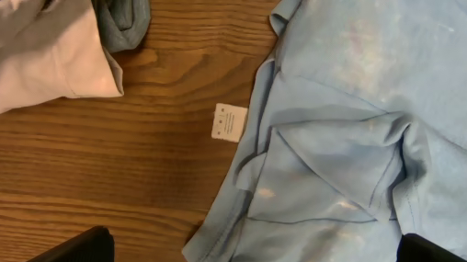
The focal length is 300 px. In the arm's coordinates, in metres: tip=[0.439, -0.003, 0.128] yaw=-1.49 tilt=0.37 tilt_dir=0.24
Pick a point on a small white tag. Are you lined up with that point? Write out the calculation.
Small white tag: at (230, 122)
Spot straight below the gripper: (266, 174)
Gap right in the image ≈ -0.028 m
Gap up in the image ≈ 0.034 m
Image right, in the arm's axes = (cos(yaw), sin(yaw)) = (cos(-1.49), sin(-1.49)) = (0.081, -0.997)
Image up, in the arm's axes = (-sin(yaw), cos(yaw)) = (0.997, 0.081)
Move = gap right · image right + gap up · image up = -0.028 · (0.081, -0.997) + 0.034 · (0.997, 0.081) = (0.032, 0.031) m
New position = tip + move = (0.439, -0.003) + (0.032, 0.031) = (0.471, 0.028) m
Distance to move = √(0.032² + 0.031²) = 0.045 m
Lined up (within 0.02 m)? 0.045 ≥ 0.02, so no
